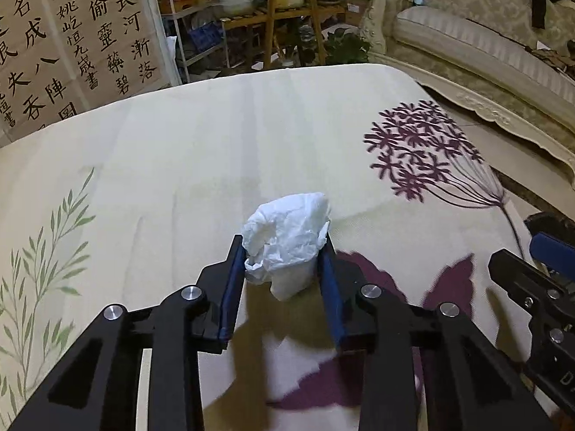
The physical width of the white tissue at pixel <285, 234> comes out to 31 millimetres.
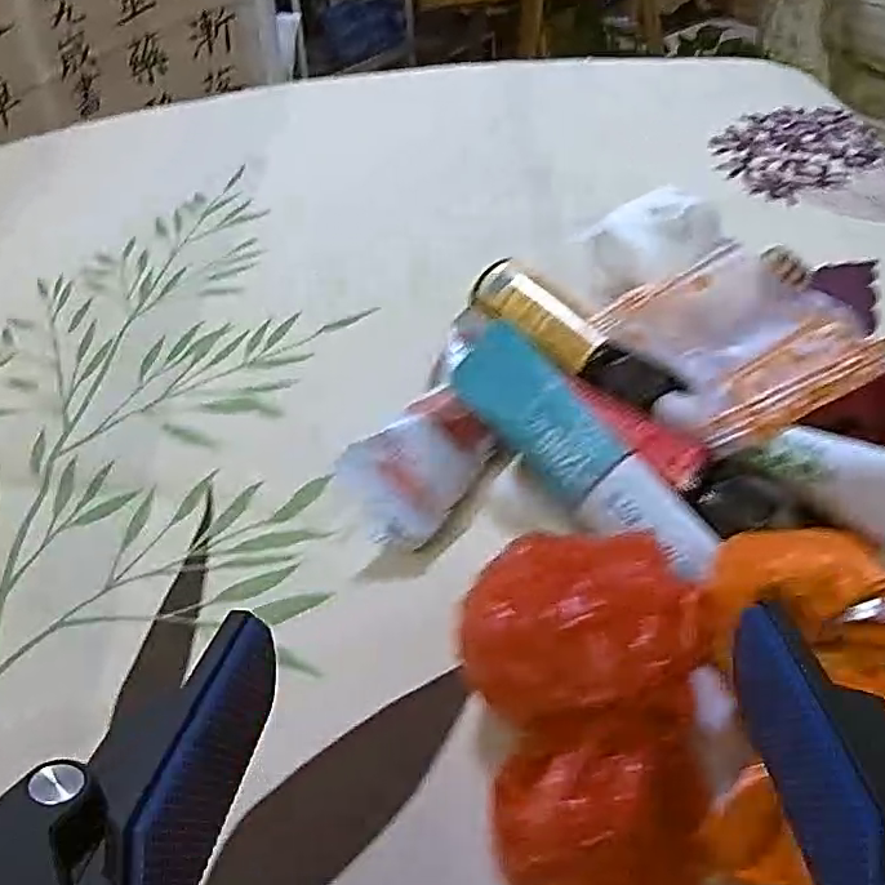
The physical width of the red plastic bag at pixel <573, 623> comes out to 43 millimetres.
